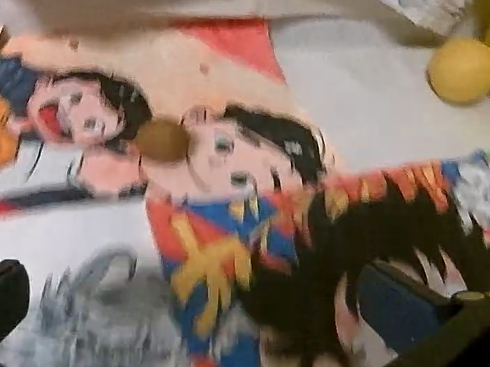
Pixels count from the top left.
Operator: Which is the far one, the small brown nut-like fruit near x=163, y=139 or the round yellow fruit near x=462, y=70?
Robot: the round yellow fruit
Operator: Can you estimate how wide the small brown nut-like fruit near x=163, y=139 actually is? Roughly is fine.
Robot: about 3 centimeters
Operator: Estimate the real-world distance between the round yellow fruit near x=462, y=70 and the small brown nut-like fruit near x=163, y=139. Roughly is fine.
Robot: about 25 centimeters
